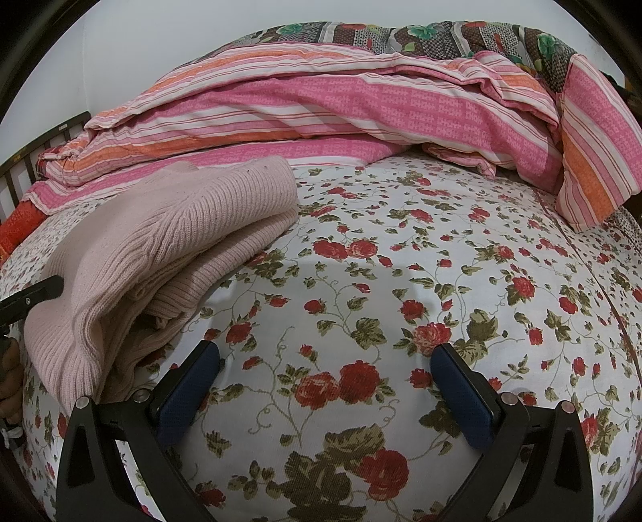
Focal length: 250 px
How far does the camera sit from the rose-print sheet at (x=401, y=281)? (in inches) 5.4 inches
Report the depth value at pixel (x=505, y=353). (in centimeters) 9.1 centimeters
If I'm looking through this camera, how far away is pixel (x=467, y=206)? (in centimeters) 21.6 centimeters
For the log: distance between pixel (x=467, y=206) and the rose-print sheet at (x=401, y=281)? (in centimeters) 14.7 centimeters
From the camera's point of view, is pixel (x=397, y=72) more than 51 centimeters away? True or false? false
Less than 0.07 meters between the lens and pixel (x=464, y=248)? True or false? false
